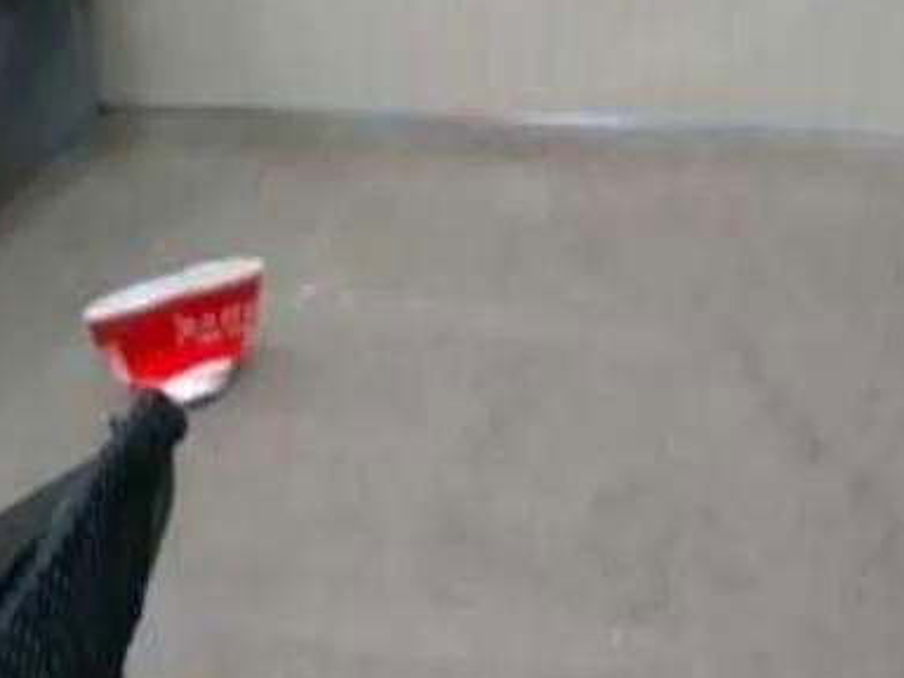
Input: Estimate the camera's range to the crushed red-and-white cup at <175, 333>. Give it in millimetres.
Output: 1042 millimetres
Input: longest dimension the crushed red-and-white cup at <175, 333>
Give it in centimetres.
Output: 13.5 centimetres
